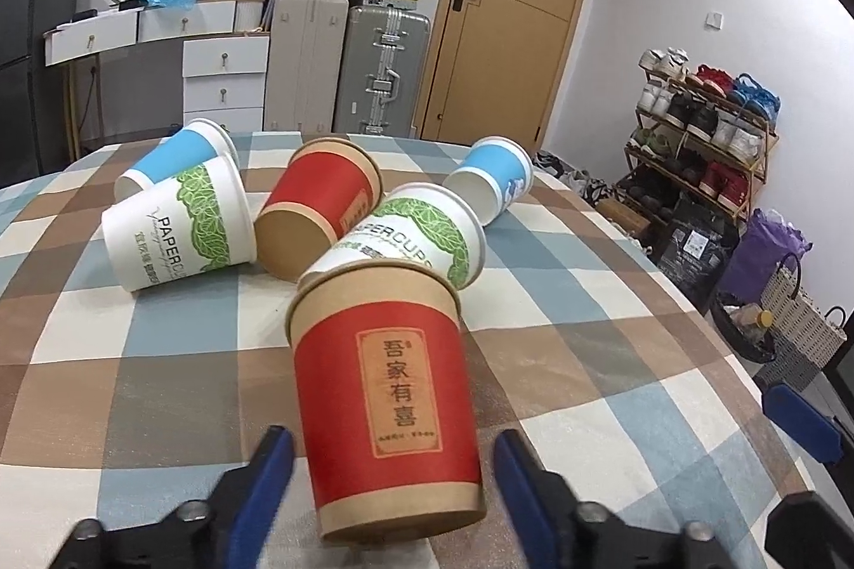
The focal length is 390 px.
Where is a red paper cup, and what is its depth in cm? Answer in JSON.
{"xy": [382, 382], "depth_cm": 11.2}
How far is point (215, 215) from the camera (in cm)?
18.8
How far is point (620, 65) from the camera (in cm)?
166.2
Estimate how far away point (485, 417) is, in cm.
18.4
